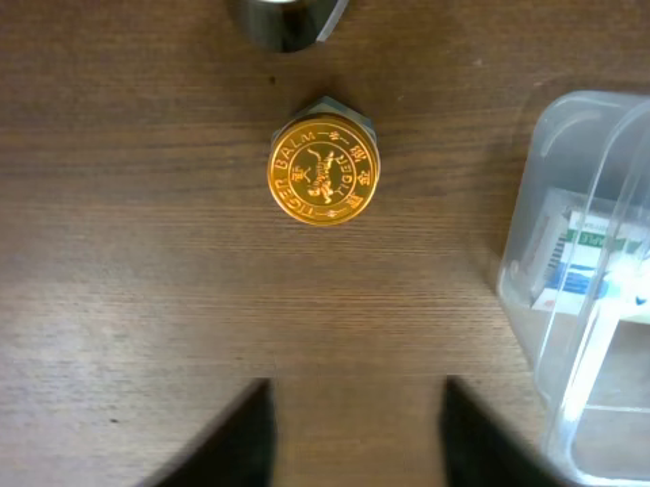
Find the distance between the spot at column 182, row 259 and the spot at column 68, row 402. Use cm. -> Close to 12.5 cm.
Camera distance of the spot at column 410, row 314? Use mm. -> 234 mm from the camera.
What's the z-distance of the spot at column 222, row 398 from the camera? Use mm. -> Roughly 264 mm from the viewpoint.
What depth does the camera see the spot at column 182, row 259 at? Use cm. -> The camera is 22.8 cm from the spot at column 182, row 259.
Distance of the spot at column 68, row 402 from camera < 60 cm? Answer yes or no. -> Yes
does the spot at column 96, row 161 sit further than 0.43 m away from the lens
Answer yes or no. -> No
